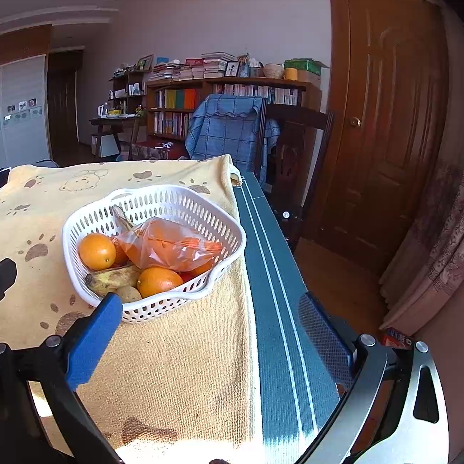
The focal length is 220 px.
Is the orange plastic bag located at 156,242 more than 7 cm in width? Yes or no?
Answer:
no
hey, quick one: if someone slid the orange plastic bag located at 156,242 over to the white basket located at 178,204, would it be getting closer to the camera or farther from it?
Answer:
farther
